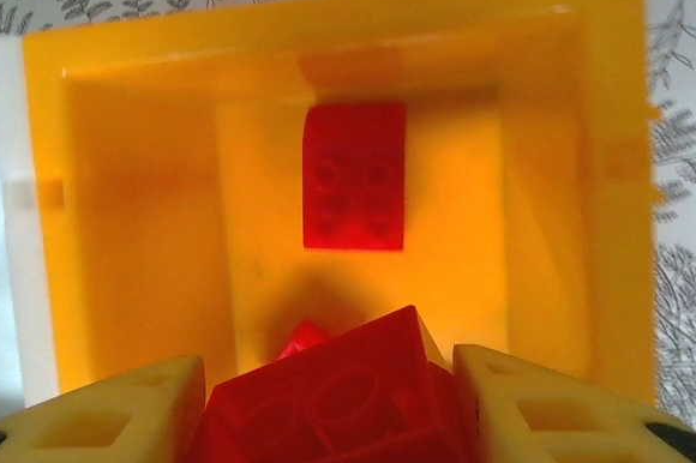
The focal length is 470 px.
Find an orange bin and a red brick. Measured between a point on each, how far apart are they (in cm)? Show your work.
Orange bin: at (324, 4), depth ≈ 8.7 cm
Red brick: at (348, 382), depth ≈ 8.3 cm
Difference in the image plane ≈ 6.9 cm
Depth difference = 8.7 − 8.3 = 0.4 cm
Straight-line distance = √(difference in the image plane² + depth difference²) = √(6.9² + 0.4²) = 6.9 cm
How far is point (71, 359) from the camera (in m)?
0.10
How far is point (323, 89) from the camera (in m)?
0.15
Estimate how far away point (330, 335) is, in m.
0.17
